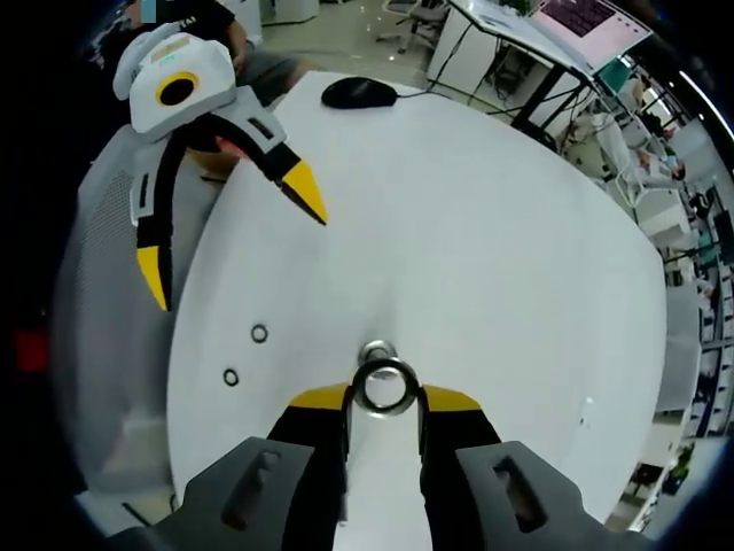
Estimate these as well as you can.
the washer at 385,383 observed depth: 22.3cm.
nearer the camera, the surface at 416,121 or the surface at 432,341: The surface at 432,341.
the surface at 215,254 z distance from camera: 22.7cm.
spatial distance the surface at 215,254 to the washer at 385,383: 22.9cm.
